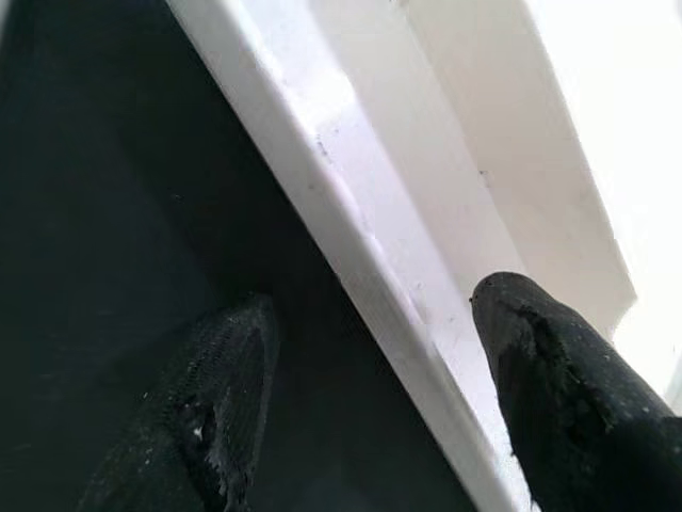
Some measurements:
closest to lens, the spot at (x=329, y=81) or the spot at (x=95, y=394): the spot at (x=95, y=394)
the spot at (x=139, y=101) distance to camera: 3.8 inches
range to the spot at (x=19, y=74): 3.5 inches
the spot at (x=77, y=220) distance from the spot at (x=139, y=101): 1.2 inches
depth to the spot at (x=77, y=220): 3.7 inches
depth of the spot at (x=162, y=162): 3.9 inches
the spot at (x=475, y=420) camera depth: 4.1 inches
